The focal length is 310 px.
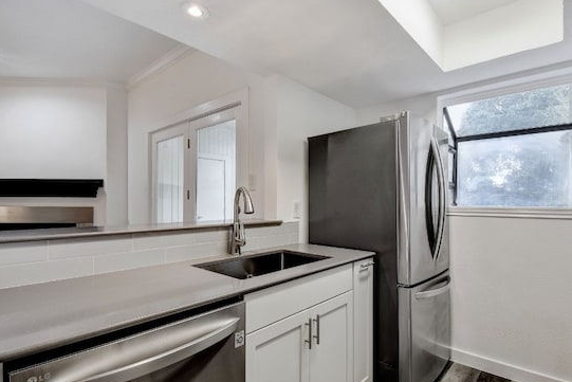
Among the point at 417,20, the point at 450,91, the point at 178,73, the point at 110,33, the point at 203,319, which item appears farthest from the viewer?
the point at 178,73

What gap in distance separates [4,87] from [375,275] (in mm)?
4780

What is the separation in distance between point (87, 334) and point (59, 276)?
2.21 feet

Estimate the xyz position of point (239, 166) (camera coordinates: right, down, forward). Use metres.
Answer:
(-0.37, -0.20, 2.57)

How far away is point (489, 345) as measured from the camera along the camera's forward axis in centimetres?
214

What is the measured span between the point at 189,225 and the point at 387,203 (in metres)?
1.18

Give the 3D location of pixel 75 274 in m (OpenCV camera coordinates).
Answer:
(-0.89, 0.35, 1.38)

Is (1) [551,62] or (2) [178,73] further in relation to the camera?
(2) [178,73]

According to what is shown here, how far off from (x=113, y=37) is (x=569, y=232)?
12.7ft

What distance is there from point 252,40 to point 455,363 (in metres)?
2.62

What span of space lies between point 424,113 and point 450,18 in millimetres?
709

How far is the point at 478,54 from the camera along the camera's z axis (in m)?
1.94

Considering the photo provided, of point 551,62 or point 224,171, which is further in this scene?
point 224,171

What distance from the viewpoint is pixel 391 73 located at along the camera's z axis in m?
2.12

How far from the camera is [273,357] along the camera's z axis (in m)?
1.32

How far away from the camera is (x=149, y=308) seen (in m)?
0.99

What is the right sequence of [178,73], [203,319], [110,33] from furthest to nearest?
1. [178,73]
2. [110,33]
3. [203,319]

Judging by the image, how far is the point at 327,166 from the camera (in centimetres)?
225

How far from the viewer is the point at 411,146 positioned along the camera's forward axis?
1.83m

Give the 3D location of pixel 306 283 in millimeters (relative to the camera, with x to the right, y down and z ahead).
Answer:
(99, 434, 1482)

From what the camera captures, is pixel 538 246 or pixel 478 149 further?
pixel 478 149

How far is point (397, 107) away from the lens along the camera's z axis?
8.73 ft

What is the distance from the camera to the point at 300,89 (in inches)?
93.5
